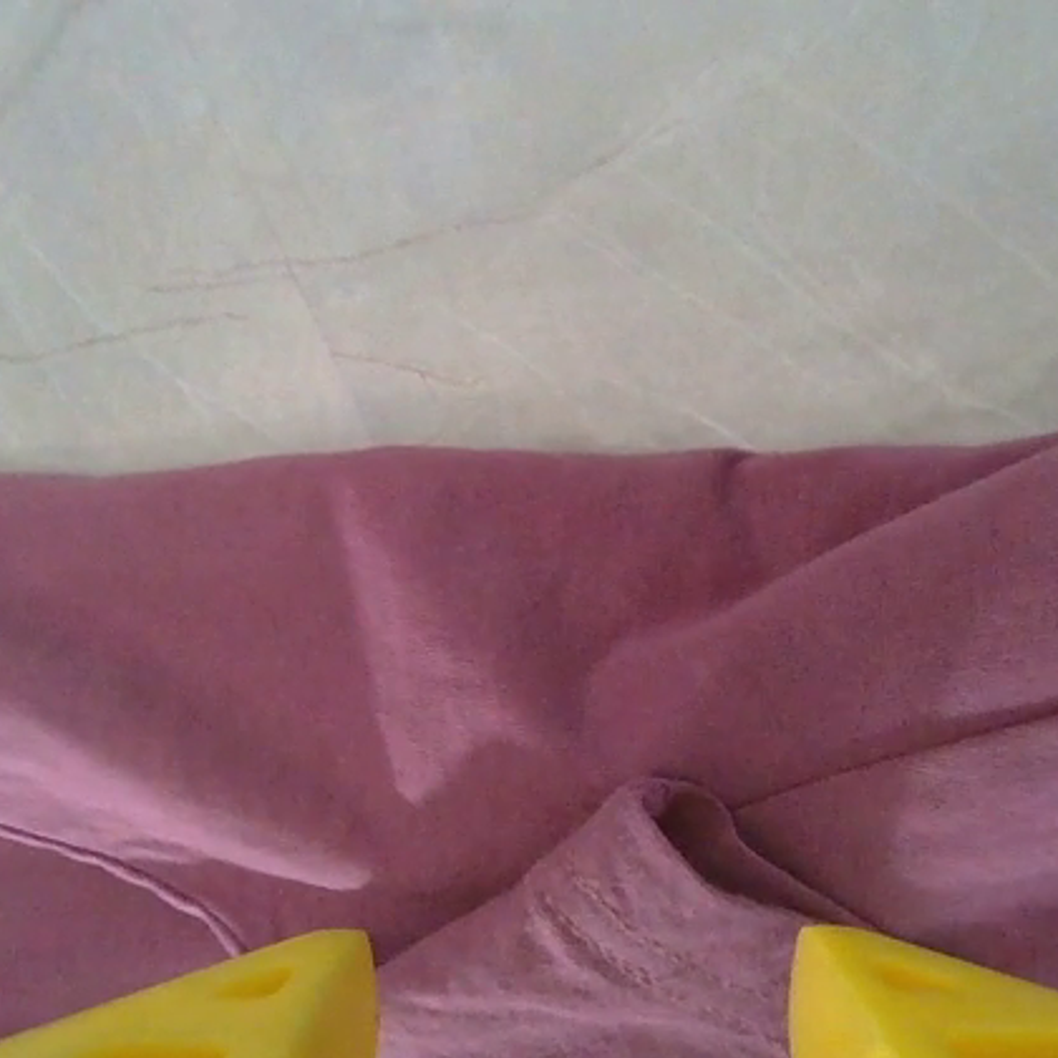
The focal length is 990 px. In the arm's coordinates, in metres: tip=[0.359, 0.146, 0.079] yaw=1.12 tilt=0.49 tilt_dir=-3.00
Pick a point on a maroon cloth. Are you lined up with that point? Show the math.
Maroon cloth: at (1026, 706)
Where the gripper would land: (655, 873)
Offset right in the image ≈ 0.045 m
Offset up in the image ≈ 0.020 m
Image right, in the arm's axes = (cos(yaw), sin(yaw)) = (cos(1.12), sin(1.12)) = (0.436, 0.900)
Image up, in the arm's axes = (-sin(yaw), cos(yaw)) = (-0.900, 0.436)
Move = offset right × image right + offset up × image up = 0.045 × (0.436, 0.900) + 0.020 × (-0.900, 0.436) = (0.002, 0.049) m
New position = tip + move = (0.359, 0.146) + (0.002, 0.049) = (0.361, 0.195) m
Distance to move = √(0.002² + 0.049²) = 0.049 m
Lined up (within 0.02 m)? 0.049 ≥ 0.02, so no
